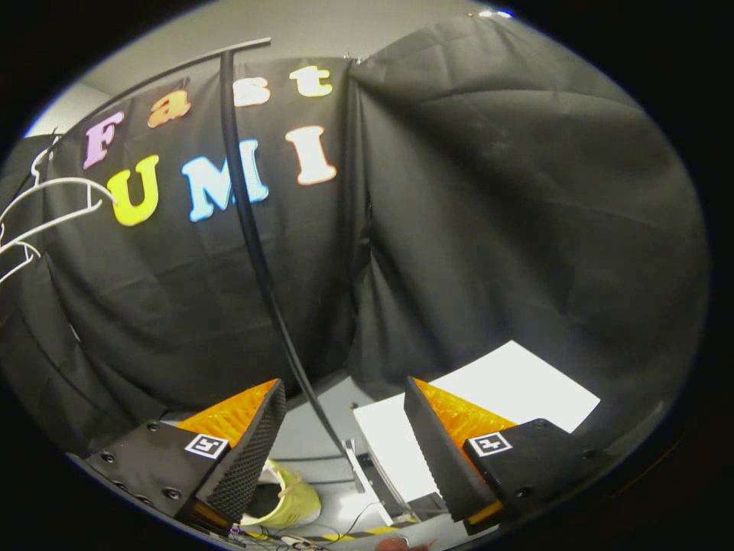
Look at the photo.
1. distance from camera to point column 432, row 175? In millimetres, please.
708 mm.
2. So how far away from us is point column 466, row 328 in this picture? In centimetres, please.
76.4 cm.
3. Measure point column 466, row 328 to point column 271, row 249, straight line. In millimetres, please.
795 mm.
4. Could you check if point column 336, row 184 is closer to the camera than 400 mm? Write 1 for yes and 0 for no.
0
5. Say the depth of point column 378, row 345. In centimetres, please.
115.3 cm.
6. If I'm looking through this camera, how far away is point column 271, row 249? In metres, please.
0.912 m.
